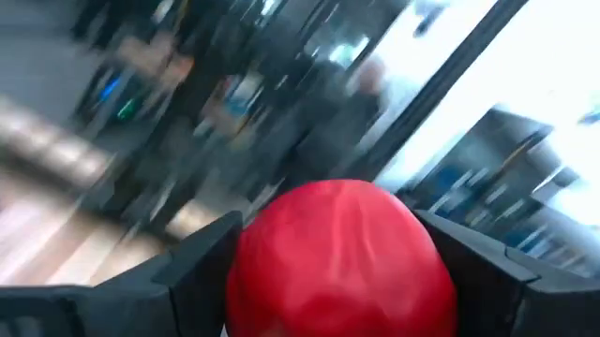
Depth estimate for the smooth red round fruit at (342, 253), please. Around 7.2 centimetres
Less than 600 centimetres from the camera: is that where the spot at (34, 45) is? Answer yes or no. Yes
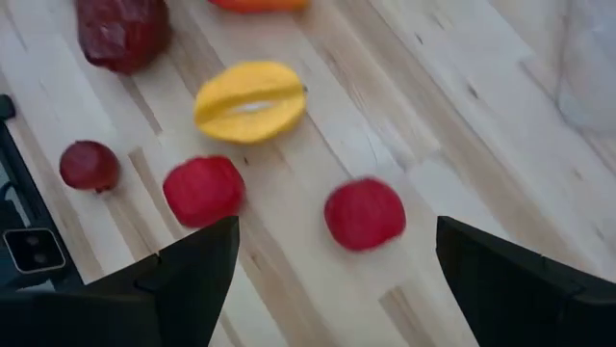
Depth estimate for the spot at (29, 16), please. Around 35.5 centimetres
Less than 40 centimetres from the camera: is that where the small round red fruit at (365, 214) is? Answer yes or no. Yes
